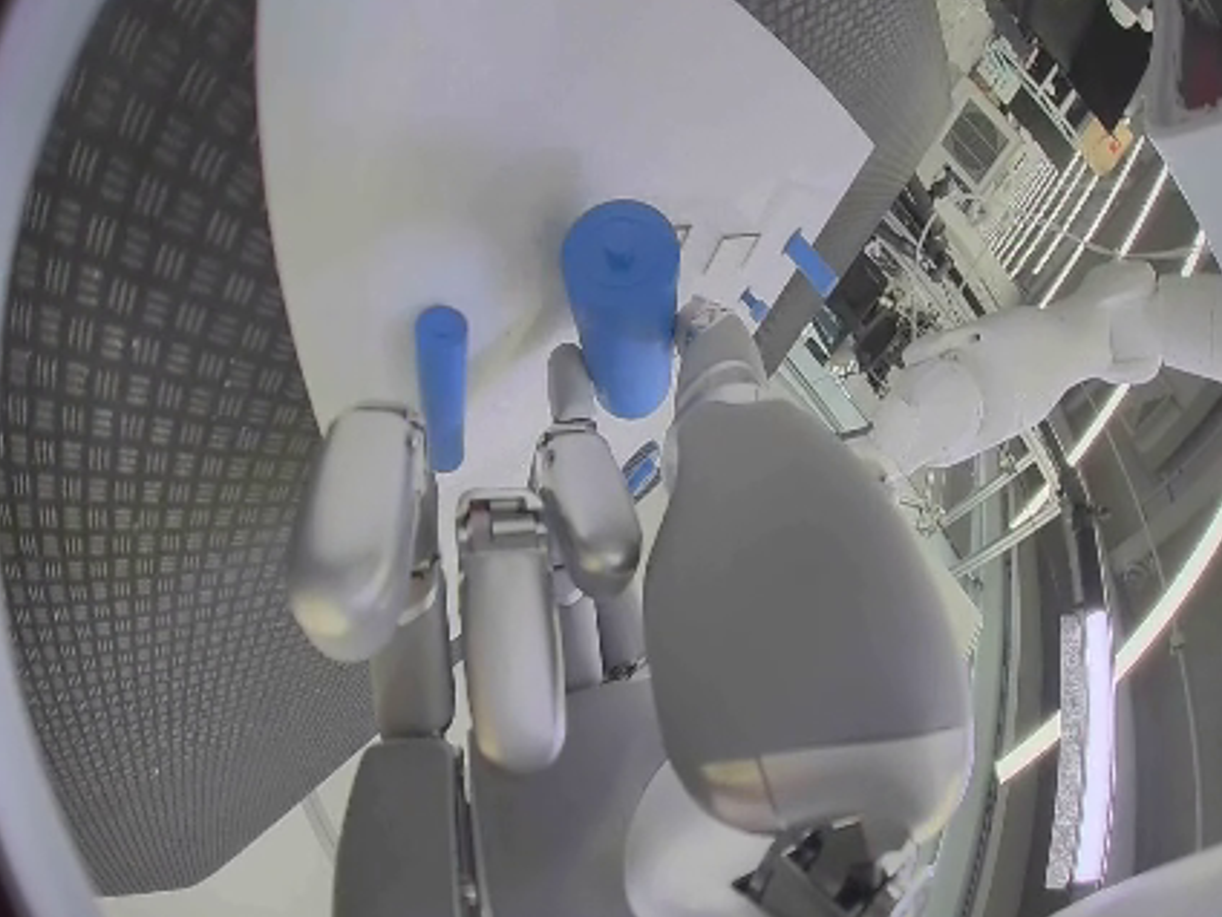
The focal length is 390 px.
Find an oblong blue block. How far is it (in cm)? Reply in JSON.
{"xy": [442, 333], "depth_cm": 9.0}
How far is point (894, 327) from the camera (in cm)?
163.4
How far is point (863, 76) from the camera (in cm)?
18.7
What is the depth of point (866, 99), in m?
0.213
